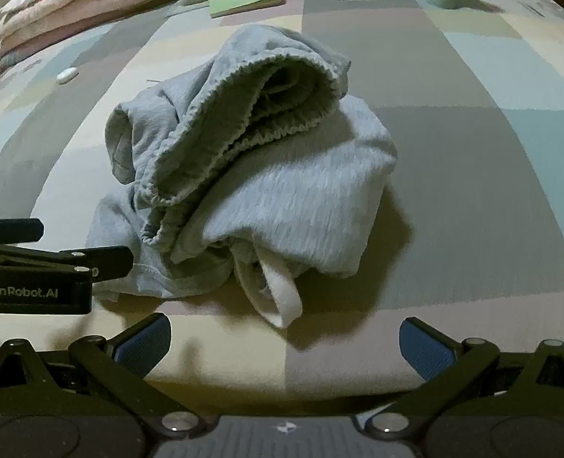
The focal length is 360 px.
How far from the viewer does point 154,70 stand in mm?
541

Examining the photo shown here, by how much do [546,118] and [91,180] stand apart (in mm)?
549

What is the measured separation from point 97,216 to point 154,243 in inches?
2.84

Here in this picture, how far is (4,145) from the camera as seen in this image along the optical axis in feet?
1.72

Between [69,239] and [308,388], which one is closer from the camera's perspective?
[308,388]

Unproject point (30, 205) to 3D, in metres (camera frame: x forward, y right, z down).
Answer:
(0.379, -0.330, -0.032)

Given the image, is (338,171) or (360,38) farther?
(360,38)

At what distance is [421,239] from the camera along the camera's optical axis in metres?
0.26

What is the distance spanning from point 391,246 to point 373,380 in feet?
0.33

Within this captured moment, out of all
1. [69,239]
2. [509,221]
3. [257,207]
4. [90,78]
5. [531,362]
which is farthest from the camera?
[90,78]

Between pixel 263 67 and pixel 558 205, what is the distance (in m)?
0.28

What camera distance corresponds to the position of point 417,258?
0.819ft

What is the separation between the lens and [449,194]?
10.99 inches

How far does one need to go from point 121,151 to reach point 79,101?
395 millimetres

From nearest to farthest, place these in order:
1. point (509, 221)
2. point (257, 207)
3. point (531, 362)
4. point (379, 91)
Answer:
1. point (531, 362)
2. point (257, 207)
3. point (509, 221)
4. point (379, 91)

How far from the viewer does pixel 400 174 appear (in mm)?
302

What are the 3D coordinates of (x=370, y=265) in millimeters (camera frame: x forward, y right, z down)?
(253, 65, 27)

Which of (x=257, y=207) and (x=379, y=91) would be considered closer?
(x=257, y=207)

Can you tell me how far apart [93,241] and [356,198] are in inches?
7.41

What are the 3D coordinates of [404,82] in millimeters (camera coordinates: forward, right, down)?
(395, 151, -183)

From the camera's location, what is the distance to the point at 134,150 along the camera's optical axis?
23.5 cm

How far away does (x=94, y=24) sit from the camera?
0.91m

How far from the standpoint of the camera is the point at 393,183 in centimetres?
29.6
